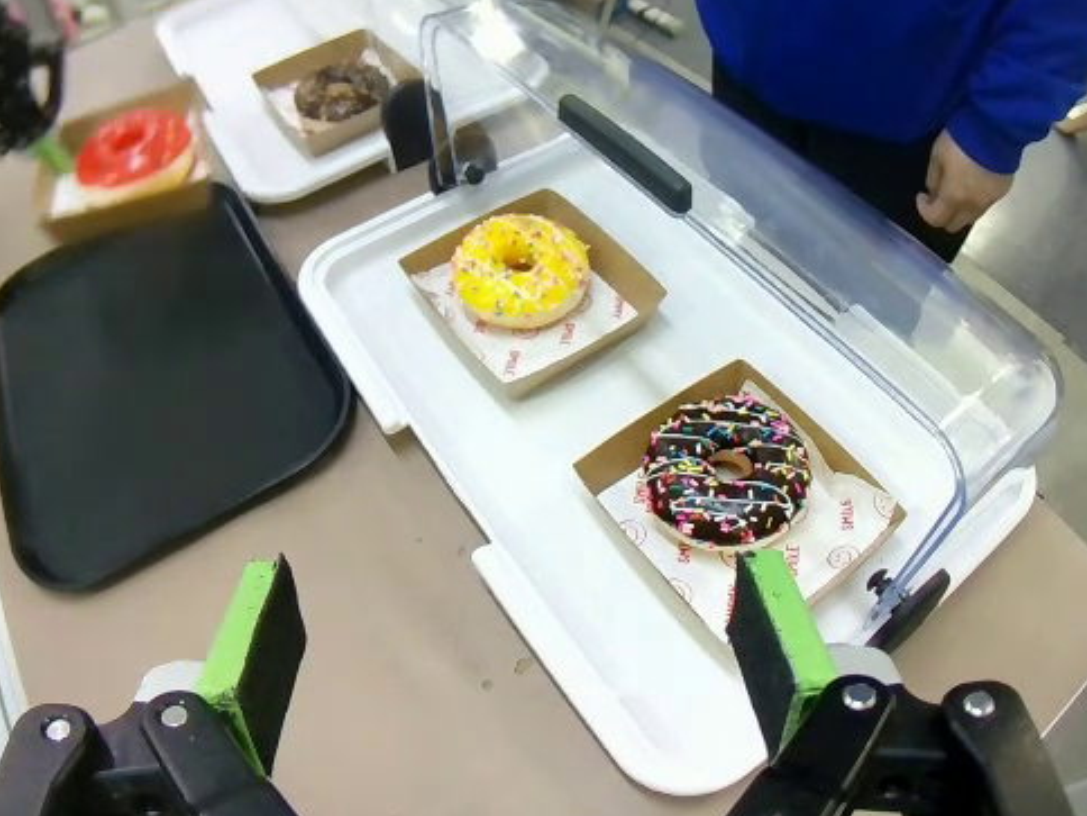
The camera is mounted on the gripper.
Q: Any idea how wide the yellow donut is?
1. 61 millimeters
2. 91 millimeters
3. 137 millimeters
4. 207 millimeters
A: 2
